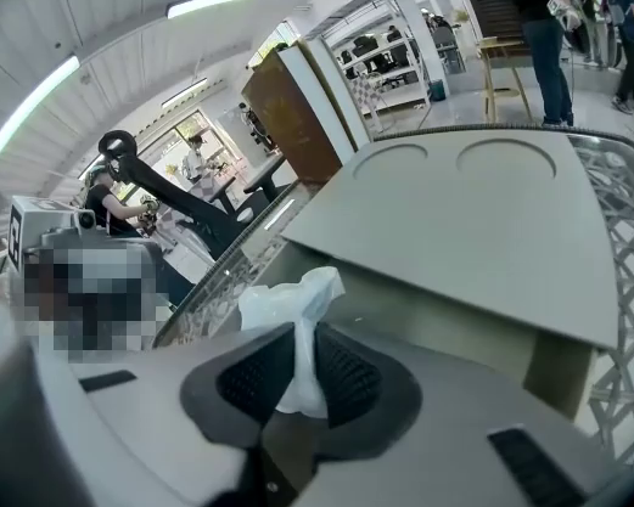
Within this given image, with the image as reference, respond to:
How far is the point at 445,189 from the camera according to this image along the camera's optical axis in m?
0.112

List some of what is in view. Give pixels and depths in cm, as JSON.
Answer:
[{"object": "box", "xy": [470, 219], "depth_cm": 9.0}]

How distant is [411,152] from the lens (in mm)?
160

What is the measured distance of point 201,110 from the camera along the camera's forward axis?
11.636 feet

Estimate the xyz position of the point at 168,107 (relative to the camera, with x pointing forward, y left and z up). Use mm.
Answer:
(2931, 3722, 3573)

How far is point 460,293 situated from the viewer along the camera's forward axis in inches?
2.88

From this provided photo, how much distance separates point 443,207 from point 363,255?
6.3 centimetres

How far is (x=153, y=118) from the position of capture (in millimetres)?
2803

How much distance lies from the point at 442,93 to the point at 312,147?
3.155 m

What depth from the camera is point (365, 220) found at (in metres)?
0.135

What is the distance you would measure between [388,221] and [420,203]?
26 millimetres

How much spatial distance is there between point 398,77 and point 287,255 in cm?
401.0

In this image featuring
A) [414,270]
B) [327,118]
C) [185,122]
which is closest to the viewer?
[414,270]

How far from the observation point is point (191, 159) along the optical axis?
2649 millimetres

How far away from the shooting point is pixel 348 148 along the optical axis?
0.256 m

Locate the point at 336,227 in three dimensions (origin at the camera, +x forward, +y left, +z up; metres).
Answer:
(0.147, -0.016, 0.020)

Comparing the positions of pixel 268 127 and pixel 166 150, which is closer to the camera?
pixel 268 127

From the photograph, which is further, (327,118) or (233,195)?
(233,195)
